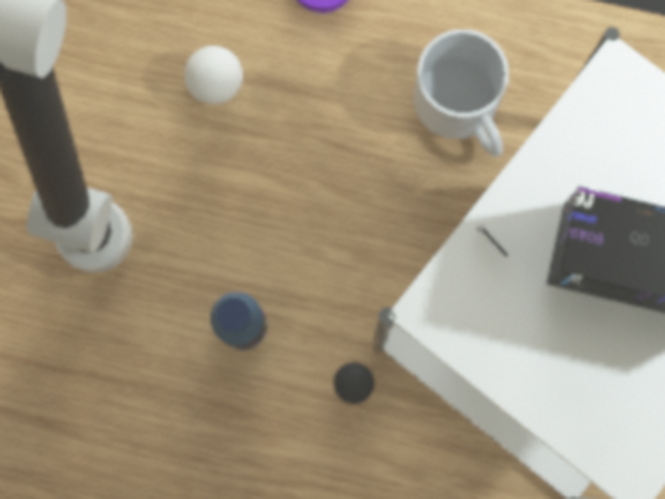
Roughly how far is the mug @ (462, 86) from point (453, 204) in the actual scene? I'd say 0.12 meters.
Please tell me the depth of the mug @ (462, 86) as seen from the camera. About 1.35 meters.
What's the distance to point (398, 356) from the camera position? Approximately 1.30 meters.
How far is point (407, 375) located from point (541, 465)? Best guess: 0.15 meters.
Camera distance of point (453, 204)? Maybe 1.34 meters.
